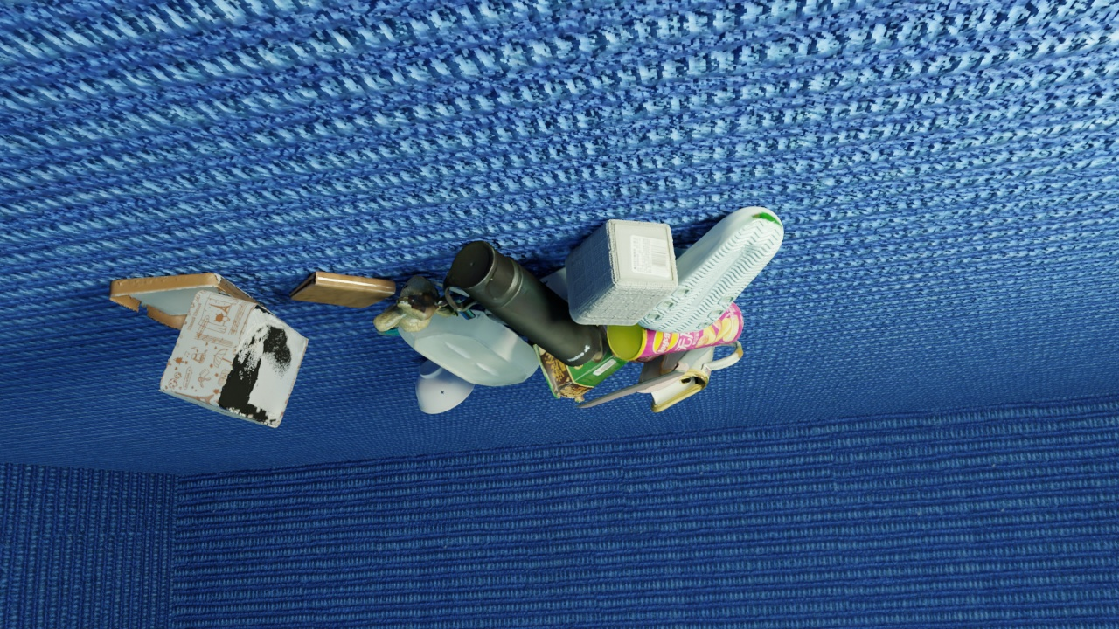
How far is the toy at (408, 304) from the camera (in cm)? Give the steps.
Edge pixels: (377, 331), (438, 289)
Physical size parallel to the image plane ≈ 9.6 cm
Size in the image = √((438 - 377)² + (331 - 289)²) = 74 px
Focal length ≈ 800 px
Distance from the camera = focal length · physical size / size in the image = 800 · 9.6 / 74 = 103.8 cm
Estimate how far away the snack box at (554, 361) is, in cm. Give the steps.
Edge pixels: (533, 347), (614, 362)
Physical size parallel to the image plane ≈ 13.6 cm
Size in the image = √((614 - 533)² + (362 - 347)²) = 82 px
Distance from the camera = focal length · physical size / size in the image = 800 · 13.6 / 82 = 132.7 cm
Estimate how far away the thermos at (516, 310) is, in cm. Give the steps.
Edge pixels: (455, 256), (602, 355)
Physical size parallel to the image plane ≈ 21.6 cm
Size in the image = √((602 - 455)² + (355 - 256)²) = 177 px
Distance from the camera = focal length · physical size / size in the image = 800 · 21.6 / 177 = 97.6 cm
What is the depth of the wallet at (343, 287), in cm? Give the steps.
Edge pixels: (300, 284), (393, 295)
Physical size parallel to the image plane ≈ 11.8 cm
Size in the image = √((393 - 300)² + (295 - 284)²) = 94 px
Distance from the camera = focal length · physical size / size in the image = 800 · 11.8 / 94 = 100.4 cm
